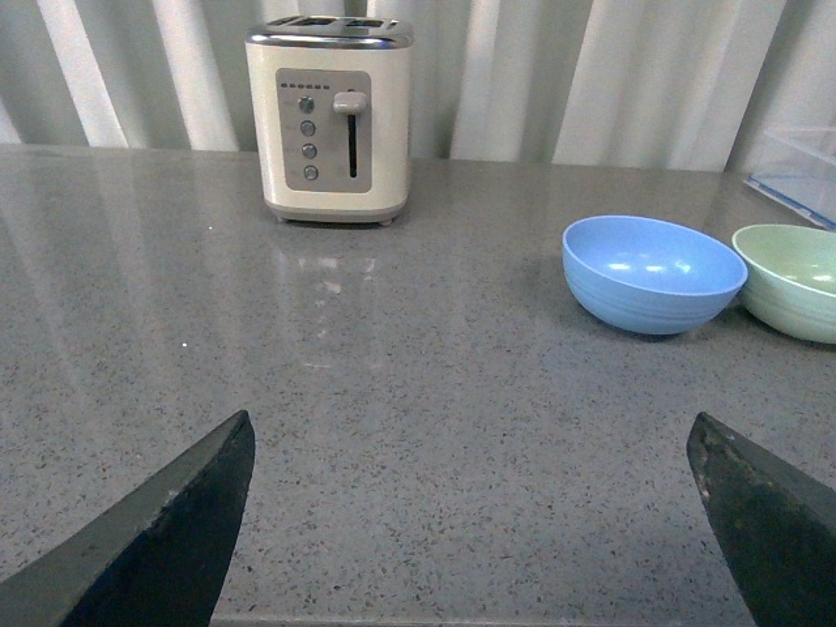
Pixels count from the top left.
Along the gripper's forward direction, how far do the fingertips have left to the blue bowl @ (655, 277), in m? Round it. 0.32 metres
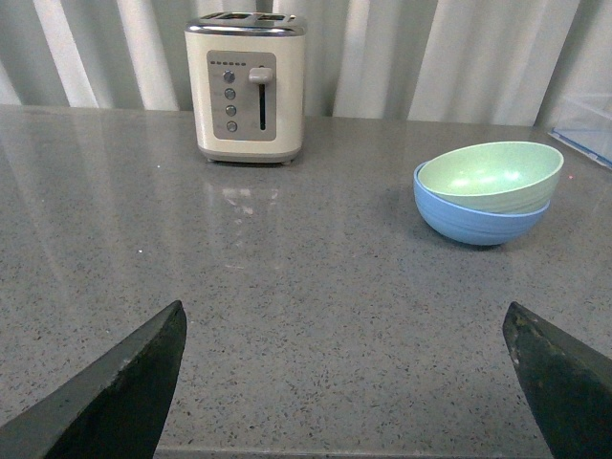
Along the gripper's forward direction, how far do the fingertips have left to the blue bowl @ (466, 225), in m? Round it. 0.24 metres
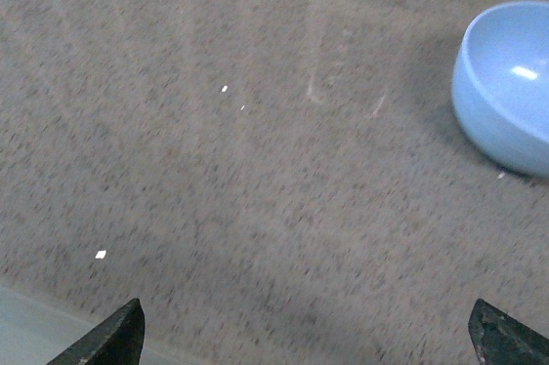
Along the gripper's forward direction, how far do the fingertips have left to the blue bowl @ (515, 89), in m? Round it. 0.24 metres
